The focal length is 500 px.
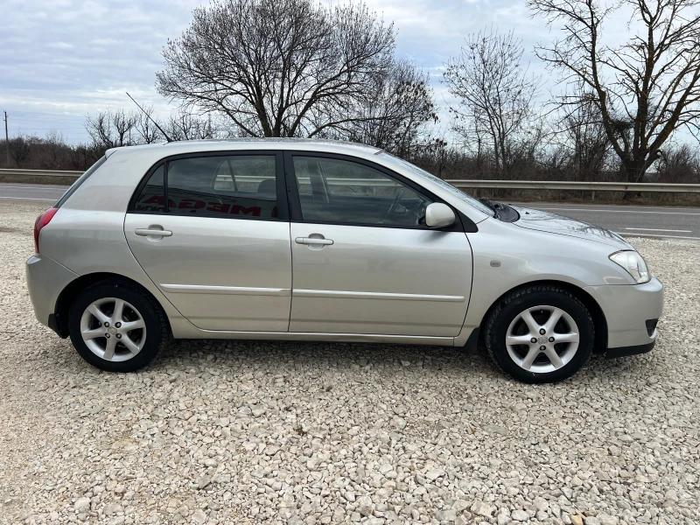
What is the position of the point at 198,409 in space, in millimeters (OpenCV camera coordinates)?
(-941, 908, 3088)

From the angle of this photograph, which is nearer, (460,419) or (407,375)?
(460,419)

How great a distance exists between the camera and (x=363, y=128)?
2114 cm

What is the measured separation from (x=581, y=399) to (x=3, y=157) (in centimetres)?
4742

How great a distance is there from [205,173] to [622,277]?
2.87m

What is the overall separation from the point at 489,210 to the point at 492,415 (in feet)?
4.77

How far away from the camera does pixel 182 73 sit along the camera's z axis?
21.8 m

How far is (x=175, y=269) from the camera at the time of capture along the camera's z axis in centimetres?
338

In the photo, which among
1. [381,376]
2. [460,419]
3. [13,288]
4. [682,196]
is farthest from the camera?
[682,196]

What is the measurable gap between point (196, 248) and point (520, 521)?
2444 millimetres

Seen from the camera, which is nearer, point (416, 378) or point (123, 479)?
point (123, 479)

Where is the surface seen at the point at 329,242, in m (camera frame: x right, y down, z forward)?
(-0.13, -0.13, 3.27)

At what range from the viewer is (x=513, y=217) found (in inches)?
145

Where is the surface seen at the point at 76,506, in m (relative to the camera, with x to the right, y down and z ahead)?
(-1.24, 1.11, 2.27)

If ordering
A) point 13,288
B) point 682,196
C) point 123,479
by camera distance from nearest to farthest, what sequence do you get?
1. point 123,479
2. point 13,288
3. point 682,196

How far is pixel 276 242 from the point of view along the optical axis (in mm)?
3293

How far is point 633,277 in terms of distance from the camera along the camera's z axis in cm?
325

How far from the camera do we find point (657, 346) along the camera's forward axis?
4.09m

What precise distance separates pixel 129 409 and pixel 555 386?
109 inches

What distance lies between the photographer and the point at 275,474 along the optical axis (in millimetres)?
2486

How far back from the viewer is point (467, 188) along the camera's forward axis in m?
17.6

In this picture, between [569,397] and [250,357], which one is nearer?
[569,397]

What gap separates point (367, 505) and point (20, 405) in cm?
236
